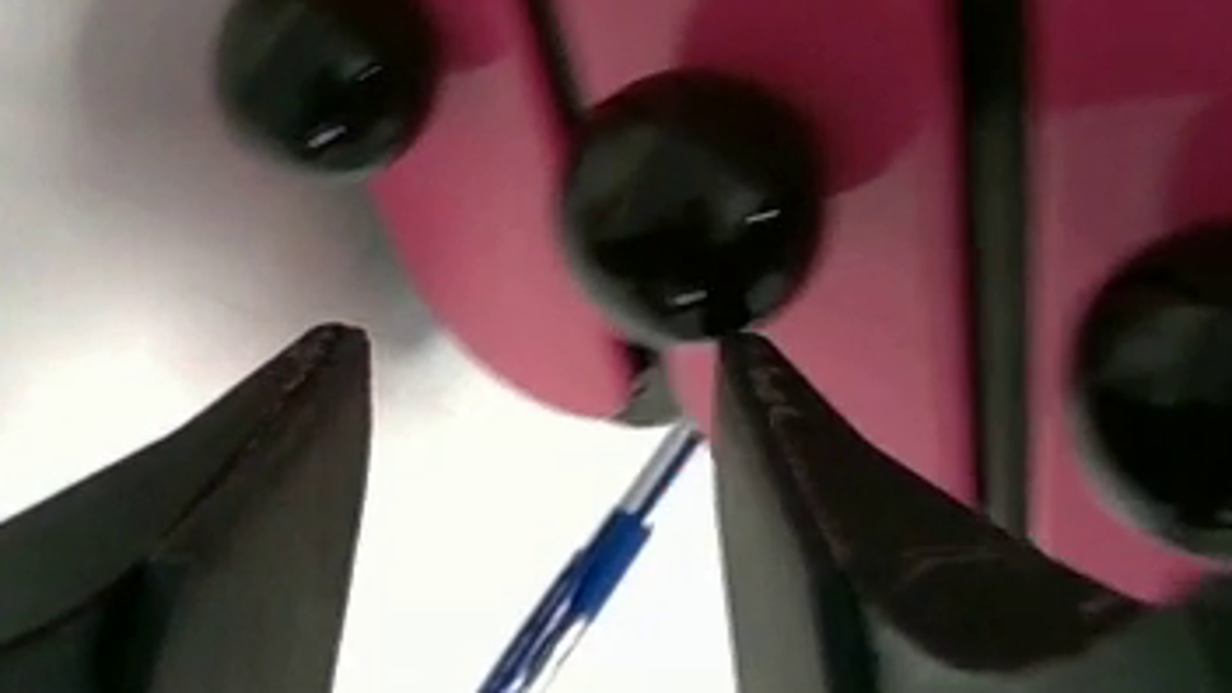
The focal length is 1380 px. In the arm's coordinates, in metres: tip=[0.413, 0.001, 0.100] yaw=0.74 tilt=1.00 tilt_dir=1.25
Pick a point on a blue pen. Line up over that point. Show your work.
Blue pen: at (593, 575)
Spot straight below the gripper: (62, 163)
Offset right in the image ≈ 0.122 m
Offset up in the image ≈ -0.159 m
Image right, in the arm's axes = (cos(yaw), sin(yaw)) = (cos(0.74), sin(0.74)) = (0.738, 0.674)
Image up, in the arm's axes = (-sin(yaw), cos(yaw)) = (-0.674, 0.738)
Move = offset right · image right + offset up · image up = 0.122 · (0.738, 0.674) + (-0.159) · (-0.674, 0.738) = (0.197, -0.035) m
Goal = tip + move = (0.413, 0.001) + (0.197, -0.035) = (0.610, -0.034) m
Distance to move = √(0.197² + (-0.035)²) = 0.200 m
Already lined up (within 0.02 m)? 0.200 ≥ 0.02, so no
